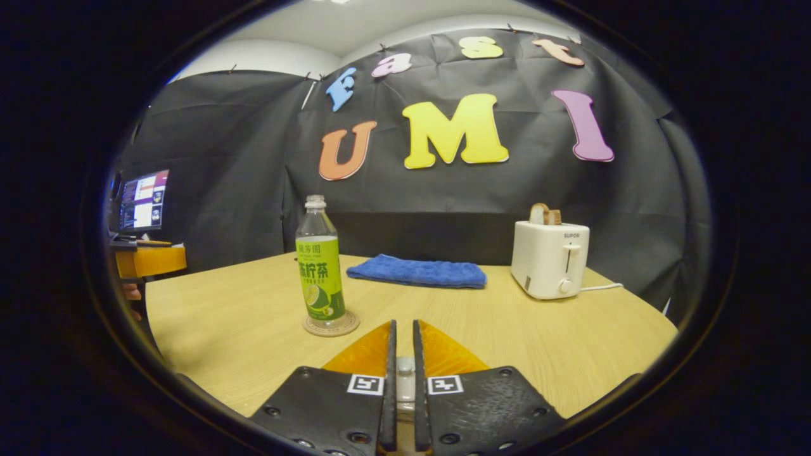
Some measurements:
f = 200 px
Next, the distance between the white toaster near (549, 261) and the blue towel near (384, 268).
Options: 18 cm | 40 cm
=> 40 cm
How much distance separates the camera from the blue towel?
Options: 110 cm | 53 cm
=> 53 cm
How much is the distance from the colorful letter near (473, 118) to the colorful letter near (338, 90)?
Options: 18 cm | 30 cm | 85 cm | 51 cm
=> 85 cm
